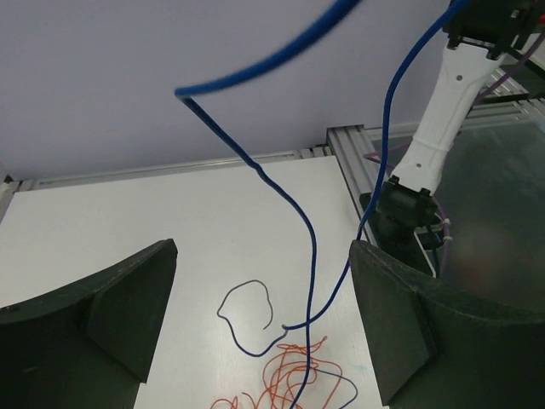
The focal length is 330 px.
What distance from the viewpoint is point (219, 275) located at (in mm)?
570

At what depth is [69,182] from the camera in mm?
747

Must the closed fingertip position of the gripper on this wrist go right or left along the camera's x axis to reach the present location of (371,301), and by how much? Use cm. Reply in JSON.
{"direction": "right", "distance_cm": 4.0}

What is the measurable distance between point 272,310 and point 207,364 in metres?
0.123

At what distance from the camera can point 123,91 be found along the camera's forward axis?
25.39 inches

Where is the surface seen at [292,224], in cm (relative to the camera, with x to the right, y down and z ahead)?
(3.3, 2.9, 63.6)

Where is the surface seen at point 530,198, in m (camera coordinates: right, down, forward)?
(0.518, -0.023, 0.668)

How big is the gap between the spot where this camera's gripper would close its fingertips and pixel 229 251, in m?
0.461

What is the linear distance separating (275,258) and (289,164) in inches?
9.69

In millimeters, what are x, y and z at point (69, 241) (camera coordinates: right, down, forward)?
(-386, 61, 620)

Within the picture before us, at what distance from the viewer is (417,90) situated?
741mm

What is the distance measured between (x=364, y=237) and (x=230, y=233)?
250mm

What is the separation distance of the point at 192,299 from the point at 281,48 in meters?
0.483

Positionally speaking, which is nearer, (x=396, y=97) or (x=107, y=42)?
(x=107, y=42)

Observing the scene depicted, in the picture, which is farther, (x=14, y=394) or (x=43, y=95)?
(x=43, y=95)

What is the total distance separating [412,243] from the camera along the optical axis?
1.922 feet

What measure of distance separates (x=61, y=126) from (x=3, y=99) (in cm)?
9.9

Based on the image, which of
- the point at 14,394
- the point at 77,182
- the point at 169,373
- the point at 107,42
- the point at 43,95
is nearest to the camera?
the point at 14,394

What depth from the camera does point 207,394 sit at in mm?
455

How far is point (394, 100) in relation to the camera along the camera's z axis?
0.756m

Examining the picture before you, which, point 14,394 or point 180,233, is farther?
point 180,233

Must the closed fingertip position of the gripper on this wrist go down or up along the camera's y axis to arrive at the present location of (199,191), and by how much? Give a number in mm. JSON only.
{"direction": "up", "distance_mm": 54}

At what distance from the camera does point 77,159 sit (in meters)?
0.744

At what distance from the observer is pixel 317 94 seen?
717 millimetres

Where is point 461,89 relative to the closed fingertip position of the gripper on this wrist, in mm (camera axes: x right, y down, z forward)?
(233, -163, 253)

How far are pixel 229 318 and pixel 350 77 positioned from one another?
535mm

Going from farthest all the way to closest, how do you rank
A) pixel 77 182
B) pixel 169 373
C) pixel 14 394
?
1. pixel 77 182
2. pixel 169 373
3. pixel 14 394
